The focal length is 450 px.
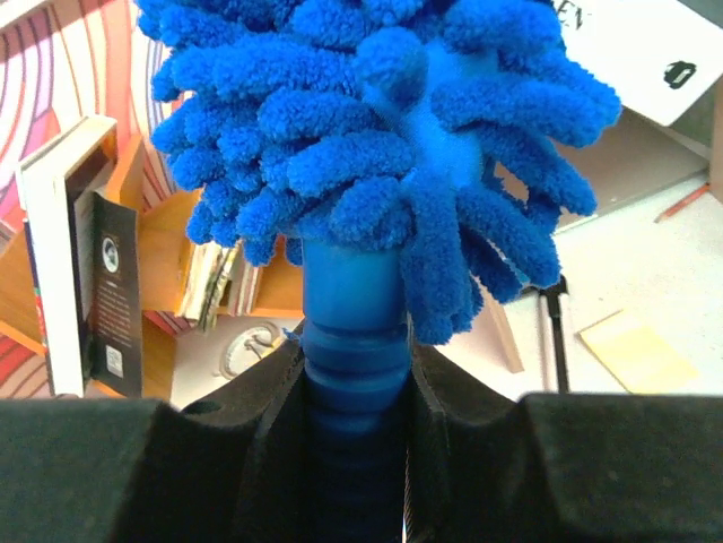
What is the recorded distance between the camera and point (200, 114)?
82mm

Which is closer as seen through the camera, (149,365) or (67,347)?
(67,347)

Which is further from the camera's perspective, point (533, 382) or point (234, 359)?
point (234, 359)

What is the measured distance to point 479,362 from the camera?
1.465ft

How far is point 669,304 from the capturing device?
40.2 centimetres

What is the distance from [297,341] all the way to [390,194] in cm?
5.7

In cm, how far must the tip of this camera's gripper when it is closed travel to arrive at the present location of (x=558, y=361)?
31.5

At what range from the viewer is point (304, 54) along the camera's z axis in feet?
0.242

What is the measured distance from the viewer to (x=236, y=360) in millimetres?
608

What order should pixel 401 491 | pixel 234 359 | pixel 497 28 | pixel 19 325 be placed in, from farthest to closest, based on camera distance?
1. pixel 234 359
2. pixel 19 325
3. pixel 401 491
4. pixel 497 28

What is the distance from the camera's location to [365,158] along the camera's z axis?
0.077 metres

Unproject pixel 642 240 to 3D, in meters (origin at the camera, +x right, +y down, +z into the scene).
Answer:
(0.294, -0.032, 0.462)

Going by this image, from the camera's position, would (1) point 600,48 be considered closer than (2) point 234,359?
Yes

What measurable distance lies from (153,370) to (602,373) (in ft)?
1.813

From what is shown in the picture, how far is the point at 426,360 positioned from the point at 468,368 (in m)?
0.365

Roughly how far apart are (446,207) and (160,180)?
60.6 centimetres

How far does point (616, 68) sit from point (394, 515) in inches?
7.67

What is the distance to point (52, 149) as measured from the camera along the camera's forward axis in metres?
0.384

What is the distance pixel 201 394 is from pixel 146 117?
14.61 inches

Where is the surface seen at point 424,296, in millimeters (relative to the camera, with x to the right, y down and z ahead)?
(12, 5, 83)

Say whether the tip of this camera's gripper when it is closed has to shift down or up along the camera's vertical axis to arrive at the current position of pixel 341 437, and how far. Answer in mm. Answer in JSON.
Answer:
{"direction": "down", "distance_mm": 18}

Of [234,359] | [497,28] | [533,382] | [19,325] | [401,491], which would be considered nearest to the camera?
[497,28]

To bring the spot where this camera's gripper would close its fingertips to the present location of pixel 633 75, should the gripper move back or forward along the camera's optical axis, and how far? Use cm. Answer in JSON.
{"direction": "forward", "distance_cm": 4.0}

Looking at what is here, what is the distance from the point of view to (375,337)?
0.094 metres

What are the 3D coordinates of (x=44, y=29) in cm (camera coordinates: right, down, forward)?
(-35.4, -26.8, 49.0)

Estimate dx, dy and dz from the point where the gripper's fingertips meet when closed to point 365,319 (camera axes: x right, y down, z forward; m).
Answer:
(0.003, -0.008, -0.057)

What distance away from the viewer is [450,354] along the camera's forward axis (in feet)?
1.540
